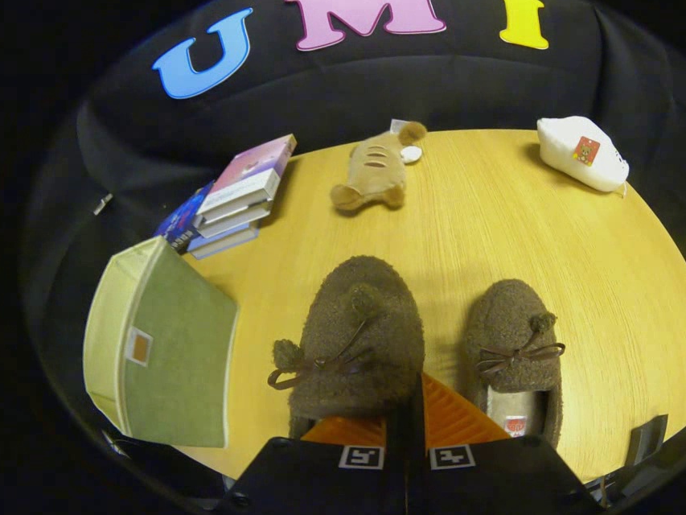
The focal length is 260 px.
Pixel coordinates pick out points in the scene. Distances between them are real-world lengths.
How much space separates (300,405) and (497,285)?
0.218 metres

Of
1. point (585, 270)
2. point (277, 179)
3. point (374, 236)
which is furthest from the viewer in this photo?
point (277, 179)

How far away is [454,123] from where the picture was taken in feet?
1.956

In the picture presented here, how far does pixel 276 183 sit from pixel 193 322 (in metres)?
0.302

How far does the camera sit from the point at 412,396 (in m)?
0.107

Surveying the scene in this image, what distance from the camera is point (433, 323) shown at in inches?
10.68

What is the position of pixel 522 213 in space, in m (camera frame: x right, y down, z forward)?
(0.264, -0.082, 0.326)

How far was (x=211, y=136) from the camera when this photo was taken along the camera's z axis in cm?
67.0

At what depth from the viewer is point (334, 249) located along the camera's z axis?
15.55 inches

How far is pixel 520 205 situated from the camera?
33.7 cm

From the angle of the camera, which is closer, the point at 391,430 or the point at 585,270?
the point at 391,430

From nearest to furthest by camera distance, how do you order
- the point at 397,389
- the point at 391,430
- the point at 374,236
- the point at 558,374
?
the point at 391,430 → the point at 397,389 → the point at 558,374 → the point at 374,236

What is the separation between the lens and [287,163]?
2.189 feet

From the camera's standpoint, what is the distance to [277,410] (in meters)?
0.266

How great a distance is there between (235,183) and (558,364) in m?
0.566

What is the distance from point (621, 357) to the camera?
0.484 ft

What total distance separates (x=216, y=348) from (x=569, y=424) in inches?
17.28

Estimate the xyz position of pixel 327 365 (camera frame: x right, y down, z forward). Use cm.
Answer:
(-1.0, 6.0, 12.1)

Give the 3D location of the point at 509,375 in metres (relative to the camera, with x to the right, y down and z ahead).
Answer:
(0.118, 0.101, 0.148)

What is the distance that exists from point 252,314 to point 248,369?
94mm

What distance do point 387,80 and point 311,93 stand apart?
0.194m

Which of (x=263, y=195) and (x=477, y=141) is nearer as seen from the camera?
(x=263, y=195)

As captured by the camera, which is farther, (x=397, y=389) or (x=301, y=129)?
(x=301, y=129)
